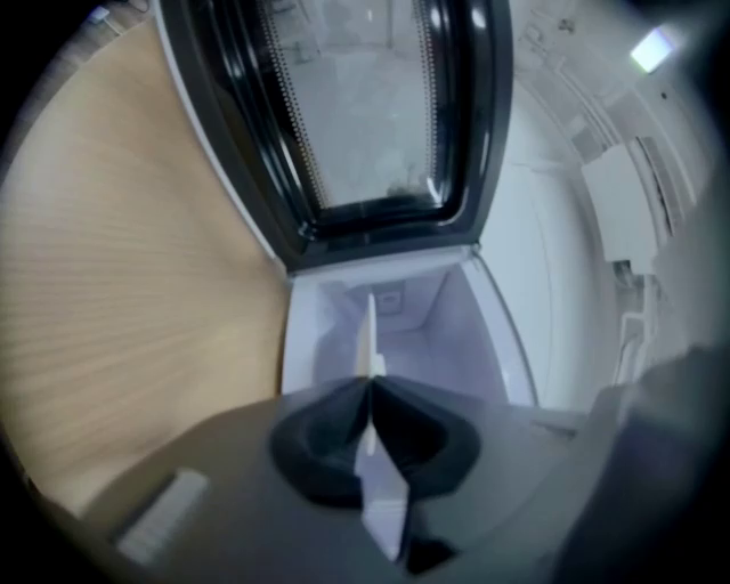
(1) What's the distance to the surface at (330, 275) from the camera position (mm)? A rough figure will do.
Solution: Around 212 millimetres.
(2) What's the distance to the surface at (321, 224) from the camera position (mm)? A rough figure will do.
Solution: Around 170 millimetres.
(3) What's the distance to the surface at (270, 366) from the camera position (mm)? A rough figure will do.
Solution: Around 152 millimetres.
